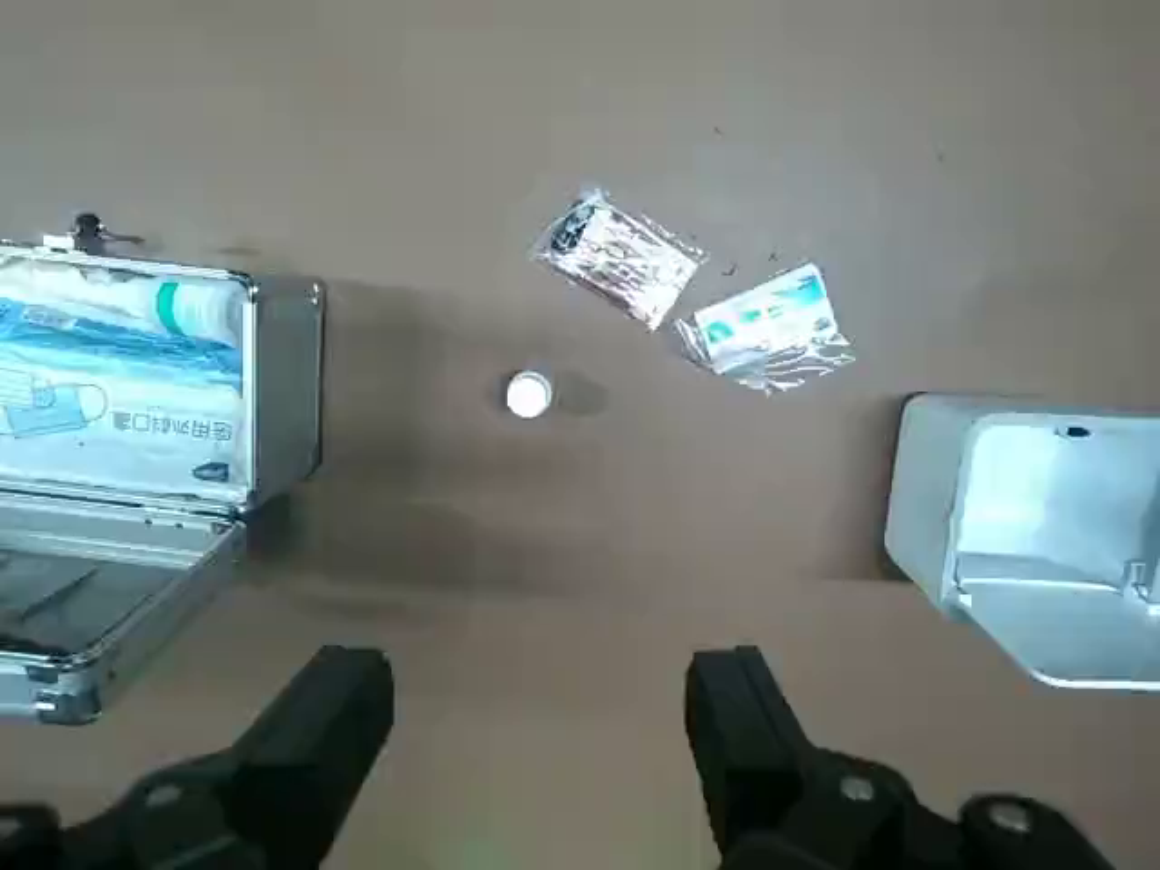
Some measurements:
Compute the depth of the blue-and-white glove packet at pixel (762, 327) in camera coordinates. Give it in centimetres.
55 centimetres

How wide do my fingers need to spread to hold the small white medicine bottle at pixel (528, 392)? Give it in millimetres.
33 millimetres

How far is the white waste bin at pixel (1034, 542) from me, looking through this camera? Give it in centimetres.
57 centimetres

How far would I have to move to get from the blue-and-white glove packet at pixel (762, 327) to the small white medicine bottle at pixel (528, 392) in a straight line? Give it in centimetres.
19 centimetres

